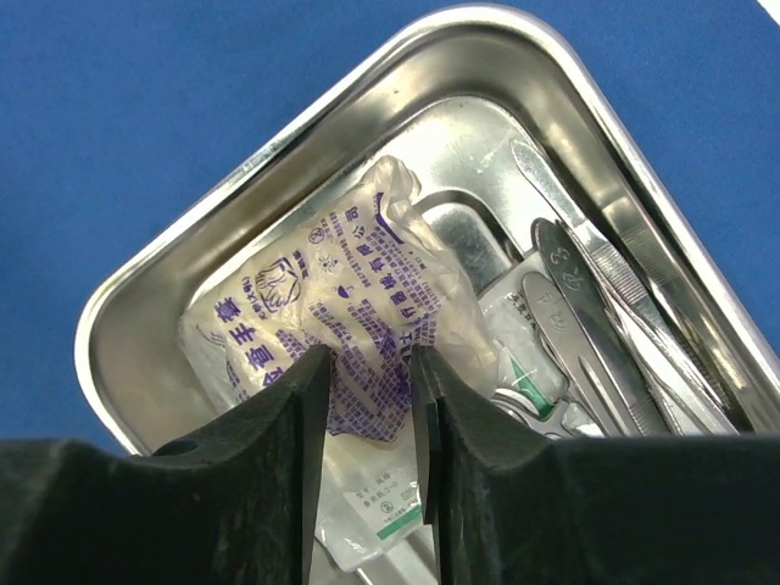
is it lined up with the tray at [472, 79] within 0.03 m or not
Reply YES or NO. NO
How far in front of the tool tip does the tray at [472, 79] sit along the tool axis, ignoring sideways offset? Approx. 6.2 cm.
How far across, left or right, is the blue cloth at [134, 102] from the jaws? Looks like 8.2 cm to the left.
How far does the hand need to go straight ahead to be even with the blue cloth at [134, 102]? 7.8 cm more.
